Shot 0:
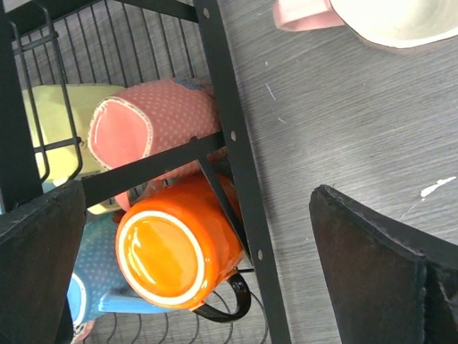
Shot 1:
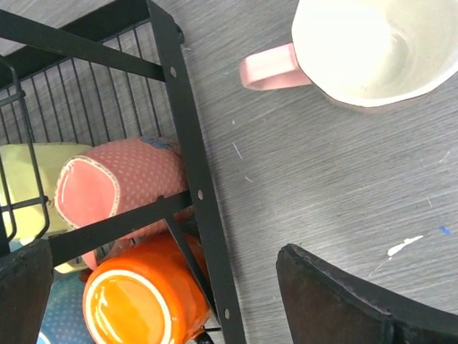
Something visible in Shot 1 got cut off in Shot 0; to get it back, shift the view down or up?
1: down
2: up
2: up

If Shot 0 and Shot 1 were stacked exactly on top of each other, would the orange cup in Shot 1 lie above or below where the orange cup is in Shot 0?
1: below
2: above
1: below

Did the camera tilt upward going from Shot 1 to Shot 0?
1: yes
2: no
2: no

